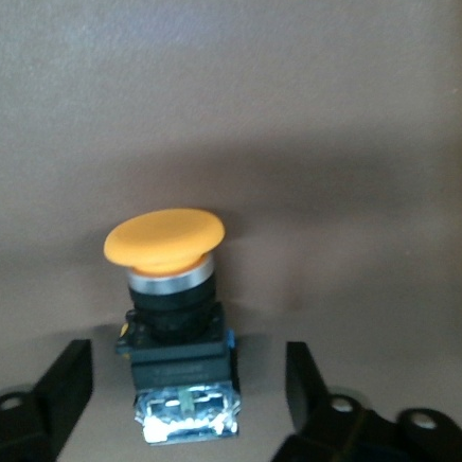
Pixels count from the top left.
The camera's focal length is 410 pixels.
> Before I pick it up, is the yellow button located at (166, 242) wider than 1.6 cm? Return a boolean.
true
